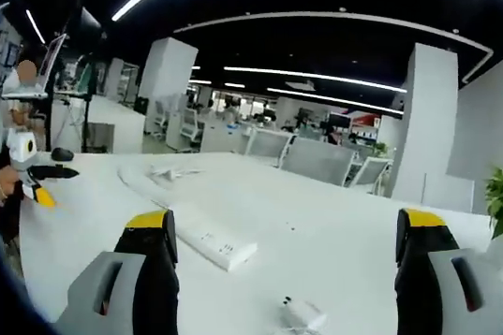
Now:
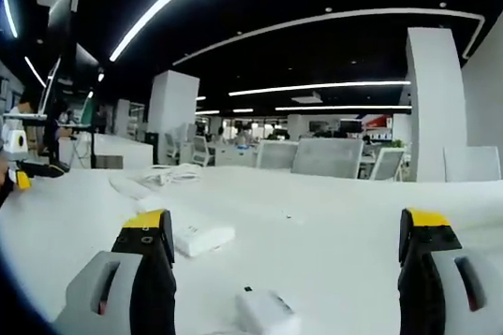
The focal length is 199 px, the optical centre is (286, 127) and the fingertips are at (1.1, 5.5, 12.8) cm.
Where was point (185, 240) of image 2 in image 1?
[225, 258]
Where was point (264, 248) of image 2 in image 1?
[281, 260]
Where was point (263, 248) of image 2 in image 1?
[280, 260]
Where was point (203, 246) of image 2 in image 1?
[237, 261]
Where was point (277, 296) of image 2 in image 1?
[311, 304]
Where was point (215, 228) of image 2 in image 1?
[246, 247]
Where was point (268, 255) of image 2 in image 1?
[286, 267]
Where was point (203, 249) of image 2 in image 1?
[237, 262]
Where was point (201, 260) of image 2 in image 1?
[238, 272]
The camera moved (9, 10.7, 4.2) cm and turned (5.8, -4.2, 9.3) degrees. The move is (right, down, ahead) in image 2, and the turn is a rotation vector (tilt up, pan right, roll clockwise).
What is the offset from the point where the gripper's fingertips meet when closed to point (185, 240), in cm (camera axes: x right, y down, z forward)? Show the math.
In image 1: (225, 258)
Lens distortion: too large to triangulate
Depth by eye: about 20.6 cm
Right of the camera: about -13.3 cm
Down from the camera: about 14.9 cm
From the fingertips = (right, down, depth) - fingertips = (-13.3, 14.9, 20.6) - (1.1, 5.5, 12.8) = (-14.4, 9.4, 7.8) cm
Between the fingers? no
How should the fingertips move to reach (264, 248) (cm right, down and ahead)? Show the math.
In image 1: (281, 260)
Lens distortion: too large to triangulate
Depth by eye: about 25.5 cm
Right of the camera: about -3.3 cm
Down from the camera: about 18.1 cm
From the fingertips = (right, down, depth) - fingertips = (-3.3, 18.1, 25.5) - (1.1, 5.5, 12.8) = (-4.4, 12.6, 12.7) cm
Between the fingers? no
